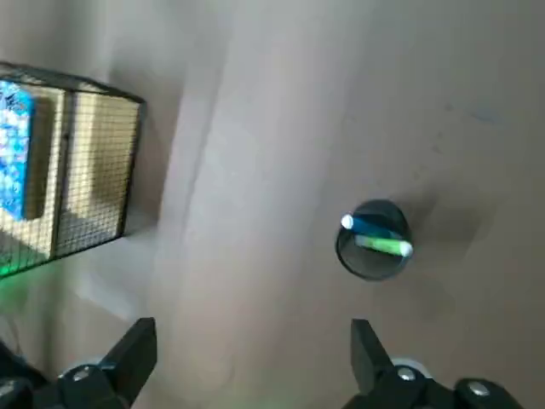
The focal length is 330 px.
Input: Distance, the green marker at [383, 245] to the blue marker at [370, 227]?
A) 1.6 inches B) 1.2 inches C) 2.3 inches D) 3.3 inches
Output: B
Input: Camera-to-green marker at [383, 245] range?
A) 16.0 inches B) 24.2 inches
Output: A
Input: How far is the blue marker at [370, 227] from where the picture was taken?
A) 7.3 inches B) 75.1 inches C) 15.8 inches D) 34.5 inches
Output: C
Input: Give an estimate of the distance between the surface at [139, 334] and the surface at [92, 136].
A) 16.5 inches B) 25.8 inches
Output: B
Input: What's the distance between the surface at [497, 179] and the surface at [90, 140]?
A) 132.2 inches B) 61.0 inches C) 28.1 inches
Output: C
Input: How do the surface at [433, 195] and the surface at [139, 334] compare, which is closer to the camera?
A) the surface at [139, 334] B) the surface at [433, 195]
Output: A
